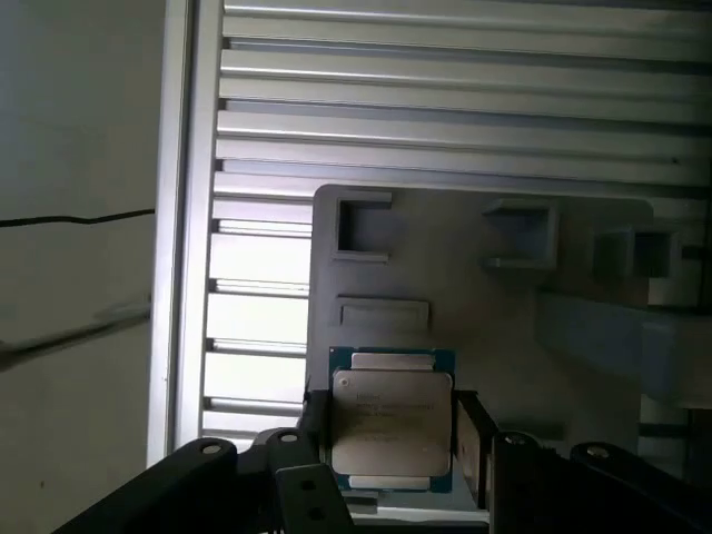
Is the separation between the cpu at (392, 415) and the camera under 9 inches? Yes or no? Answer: yes
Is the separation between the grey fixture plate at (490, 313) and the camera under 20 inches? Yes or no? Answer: yes
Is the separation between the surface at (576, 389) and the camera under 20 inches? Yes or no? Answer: yes
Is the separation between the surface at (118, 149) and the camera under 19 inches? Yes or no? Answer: no
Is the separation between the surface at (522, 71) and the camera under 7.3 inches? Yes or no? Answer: no
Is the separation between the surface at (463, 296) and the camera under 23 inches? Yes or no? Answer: yes
